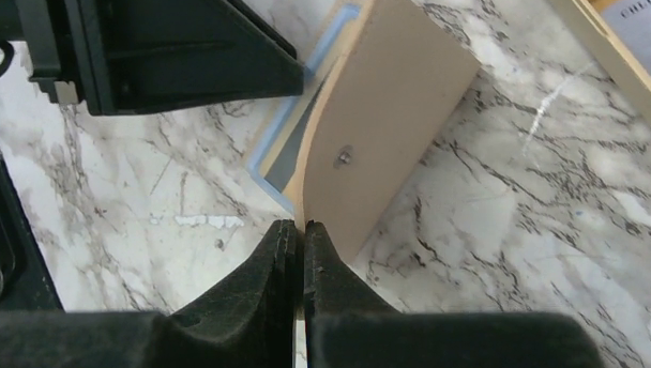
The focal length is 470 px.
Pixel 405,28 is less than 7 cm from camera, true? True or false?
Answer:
false
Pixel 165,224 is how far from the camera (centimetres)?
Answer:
about 28.2 cm
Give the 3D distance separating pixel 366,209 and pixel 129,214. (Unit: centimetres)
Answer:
about 18.9 cm
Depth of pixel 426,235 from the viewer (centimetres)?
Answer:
about 19.6 cm
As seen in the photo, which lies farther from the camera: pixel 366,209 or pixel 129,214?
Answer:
pixel 129,214
